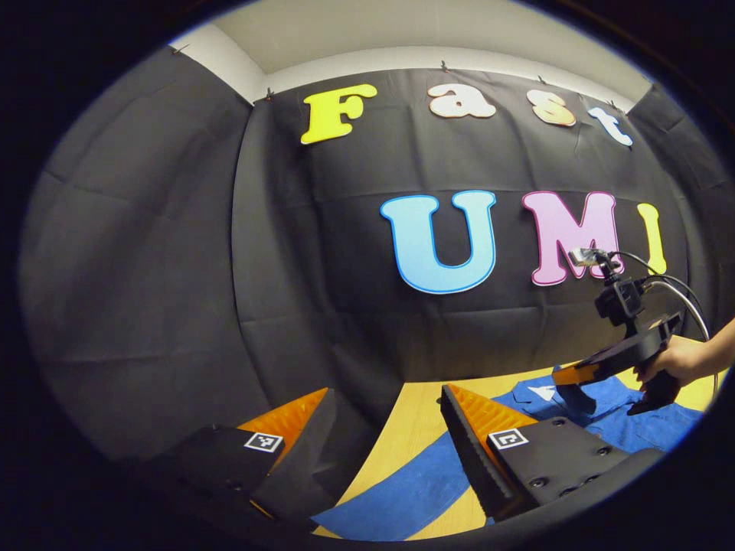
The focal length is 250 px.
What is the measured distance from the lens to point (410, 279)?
0.687m

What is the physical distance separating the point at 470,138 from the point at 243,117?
0.810 metres

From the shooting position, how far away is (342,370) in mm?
772

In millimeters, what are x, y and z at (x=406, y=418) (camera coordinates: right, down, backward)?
(87, 388, -488)

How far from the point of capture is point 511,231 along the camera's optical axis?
23.52 inches

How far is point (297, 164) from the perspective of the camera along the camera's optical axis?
72.0 centimetres

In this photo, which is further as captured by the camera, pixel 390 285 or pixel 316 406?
pixel 390 285

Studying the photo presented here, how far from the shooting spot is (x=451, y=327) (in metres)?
0.691

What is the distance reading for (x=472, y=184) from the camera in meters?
0.615

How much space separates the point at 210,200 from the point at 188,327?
1.314 ft

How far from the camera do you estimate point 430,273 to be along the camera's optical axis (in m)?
0.669

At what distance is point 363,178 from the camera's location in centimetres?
67.9

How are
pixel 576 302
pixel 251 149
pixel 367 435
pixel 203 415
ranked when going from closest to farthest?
pixel 203 415 < pixel 576 302 < pixel 251 149 < pixel 367 435

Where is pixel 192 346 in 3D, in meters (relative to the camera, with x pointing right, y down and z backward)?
(-0.447, 0.196, -0.479)

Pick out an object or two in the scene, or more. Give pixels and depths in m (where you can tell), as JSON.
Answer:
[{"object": "blue shirt", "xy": [622, 425]}, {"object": "wooden table", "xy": [415, 428], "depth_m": 0.434}]

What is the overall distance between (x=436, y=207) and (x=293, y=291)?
20.05 inches

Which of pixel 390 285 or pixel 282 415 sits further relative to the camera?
pixel 390 285

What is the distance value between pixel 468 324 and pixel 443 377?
239mm
